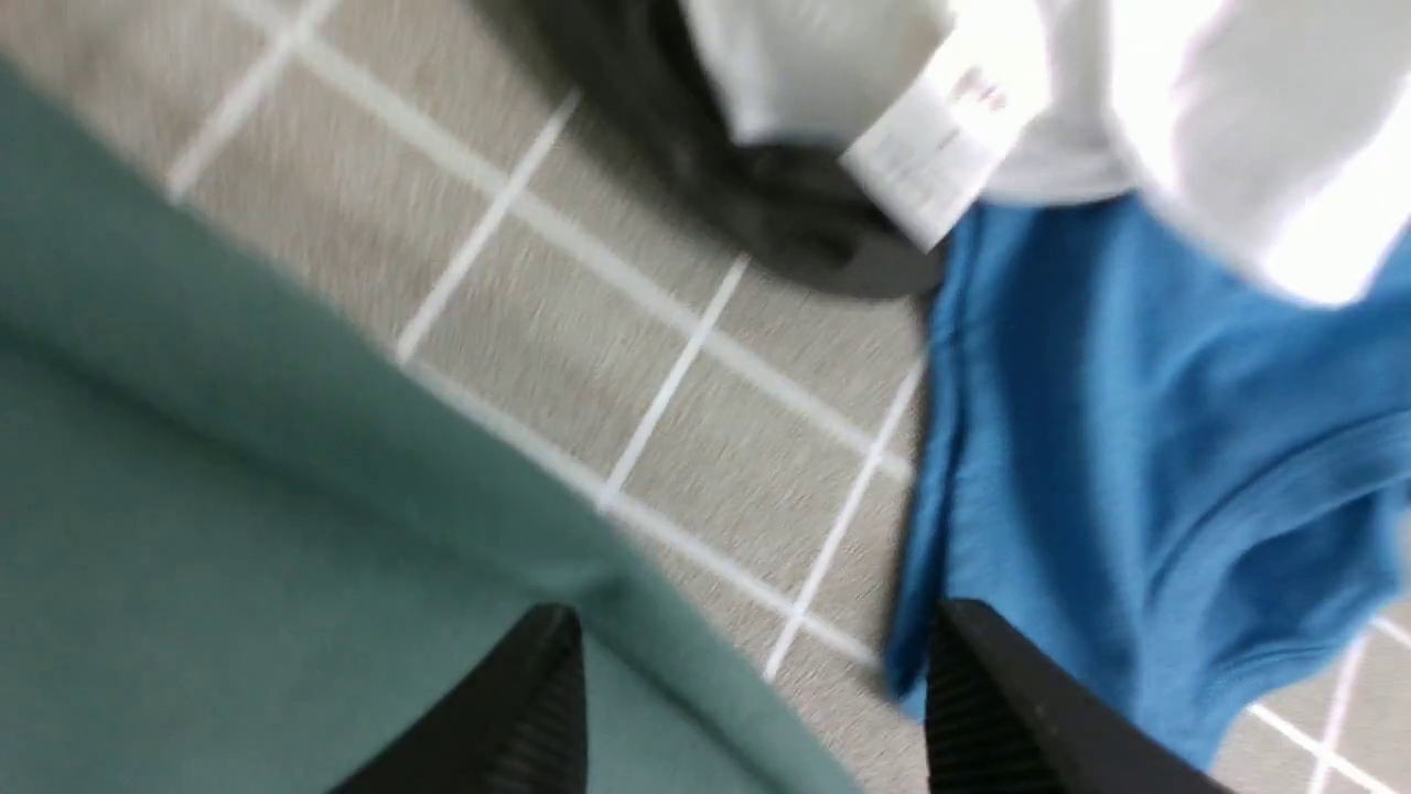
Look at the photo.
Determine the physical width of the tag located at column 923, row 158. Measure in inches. 1.4
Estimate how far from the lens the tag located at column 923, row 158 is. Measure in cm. 21.5
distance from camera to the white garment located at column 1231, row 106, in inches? 7.9
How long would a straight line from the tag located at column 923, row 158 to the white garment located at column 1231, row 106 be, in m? 0.061
